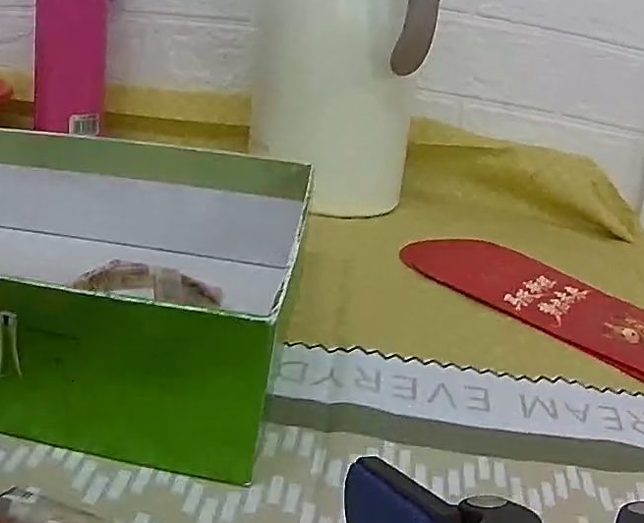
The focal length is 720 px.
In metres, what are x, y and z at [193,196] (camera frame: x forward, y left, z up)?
(0.434, 0.076, 0.039)

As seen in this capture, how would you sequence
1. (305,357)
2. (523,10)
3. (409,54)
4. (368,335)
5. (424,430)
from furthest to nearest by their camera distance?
(523,10), (409,54), (368,335), (305,357), (424,430)

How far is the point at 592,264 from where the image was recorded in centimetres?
55.0

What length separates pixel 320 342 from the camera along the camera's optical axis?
372mm

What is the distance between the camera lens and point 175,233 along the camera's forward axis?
17.44 inches

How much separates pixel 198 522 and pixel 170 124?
19.27 inches

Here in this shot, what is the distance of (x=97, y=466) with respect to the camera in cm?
25.4

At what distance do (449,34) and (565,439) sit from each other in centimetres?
42.6

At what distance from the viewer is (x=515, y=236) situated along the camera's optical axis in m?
0.587

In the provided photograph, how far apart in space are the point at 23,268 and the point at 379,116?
288 millimetres

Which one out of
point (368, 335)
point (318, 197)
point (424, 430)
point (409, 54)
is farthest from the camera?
point (318, 197)

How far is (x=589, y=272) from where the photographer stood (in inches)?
20.90

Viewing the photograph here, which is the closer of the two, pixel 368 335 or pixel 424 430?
pixel 424 430

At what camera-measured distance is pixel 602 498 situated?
0.281 metres

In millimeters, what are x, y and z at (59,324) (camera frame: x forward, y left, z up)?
(237, 89, -22)

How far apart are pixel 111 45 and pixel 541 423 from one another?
1.713 ft

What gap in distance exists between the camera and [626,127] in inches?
25.79

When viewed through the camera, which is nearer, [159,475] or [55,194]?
[159,475]

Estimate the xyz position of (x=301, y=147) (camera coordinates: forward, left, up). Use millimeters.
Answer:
(559, 15, 87)

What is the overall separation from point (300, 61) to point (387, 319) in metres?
0.230

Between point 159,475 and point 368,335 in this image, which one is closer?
point 159,475

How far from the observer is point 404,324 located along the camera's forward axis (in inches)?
15.95

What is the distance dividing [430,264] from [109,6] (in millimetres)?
389
